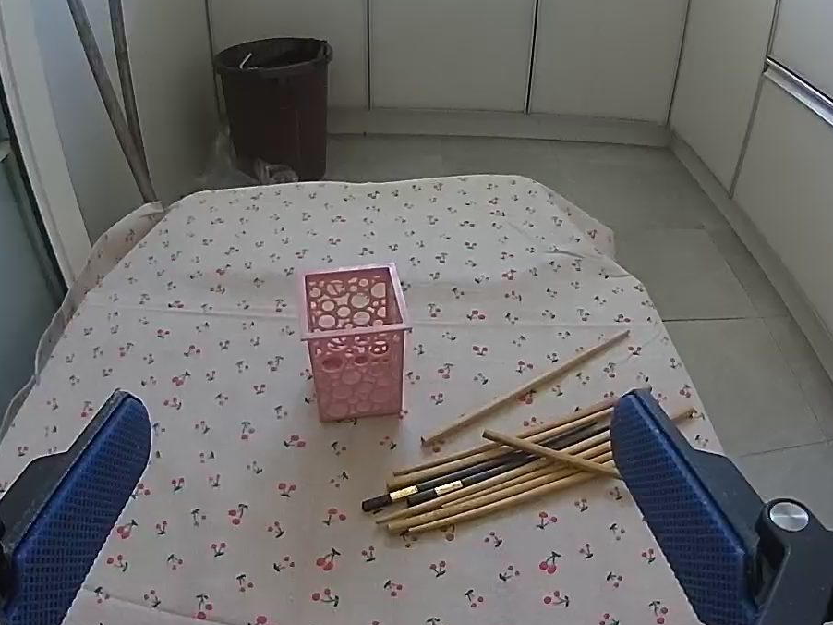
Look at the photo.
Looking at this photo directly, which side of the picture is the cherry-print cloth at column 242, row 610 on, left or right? left
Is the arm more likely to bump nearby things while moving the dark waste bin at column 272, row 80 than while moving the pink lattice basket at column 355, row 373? yes
